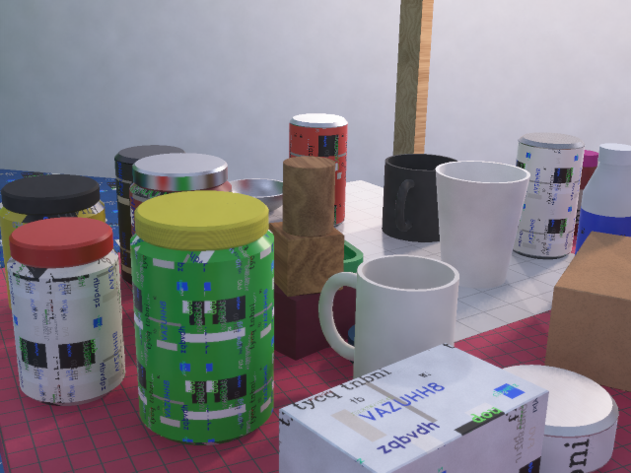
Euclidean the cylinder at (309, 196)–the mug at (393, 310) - 124 millimetres
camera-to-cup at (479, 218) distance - 735 millimetres
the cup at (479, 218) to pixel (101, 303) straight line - 356 millimetres
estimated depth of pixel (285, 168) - 599 millimetres
